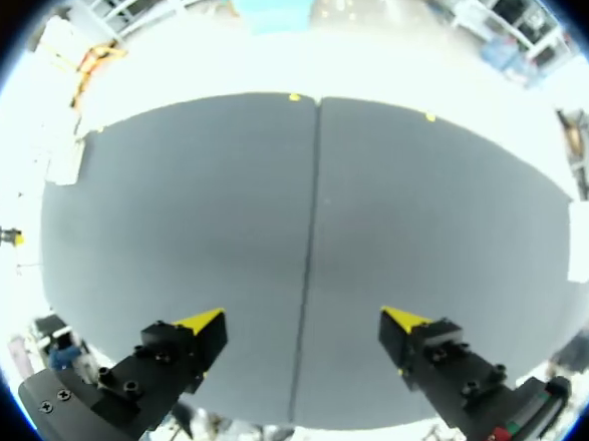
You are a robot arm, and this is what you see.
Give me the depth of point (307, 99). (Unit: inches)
Approximately 13.7 inches.
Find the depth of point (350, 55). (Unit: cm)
Approximately 35.0 centimetres.
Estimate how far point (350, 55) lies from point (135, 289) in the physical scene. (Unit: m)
Approximately 0.678 metres.
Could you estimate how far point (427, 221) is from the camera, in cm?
Approximately 31.7 centimetres.
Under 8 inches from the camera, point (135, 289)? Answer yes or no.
No.
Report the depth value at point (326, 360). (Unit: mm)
Approximately 309 millimetres.
